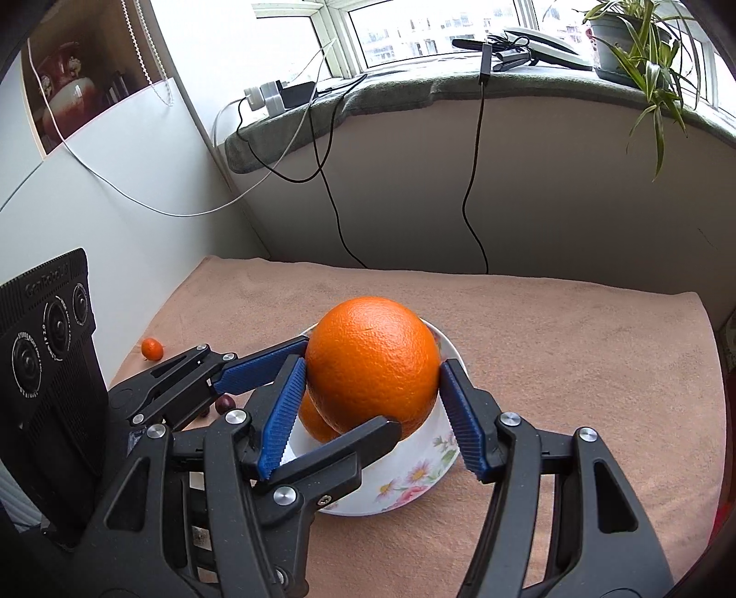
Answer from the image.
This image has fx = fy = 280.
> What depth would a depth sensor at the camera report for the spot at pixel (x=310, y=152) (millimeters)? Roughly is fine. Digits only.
407
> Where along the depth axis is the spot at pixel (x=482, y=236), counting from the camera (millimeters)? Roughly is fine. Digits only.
396
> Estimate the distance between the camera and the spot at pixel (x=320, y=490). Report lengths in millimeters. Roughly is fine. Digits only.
66
